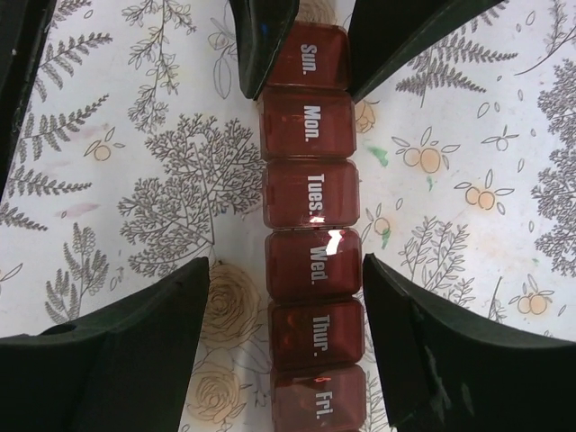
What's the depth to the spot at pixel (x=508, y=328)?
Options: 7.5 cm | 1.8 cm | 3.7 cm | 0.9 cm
7.5 cm
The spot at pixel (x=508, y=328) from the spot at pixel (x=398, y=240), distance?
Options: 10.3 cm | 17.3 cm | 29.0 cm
10.3 cm
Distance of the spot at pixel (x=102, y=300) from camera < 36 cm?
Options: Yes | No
Yes
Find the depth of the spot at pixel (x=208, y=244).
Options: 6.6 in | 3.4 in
6.6 in
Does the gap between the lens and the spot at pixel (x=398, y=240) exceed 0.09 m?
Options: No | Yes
Yes
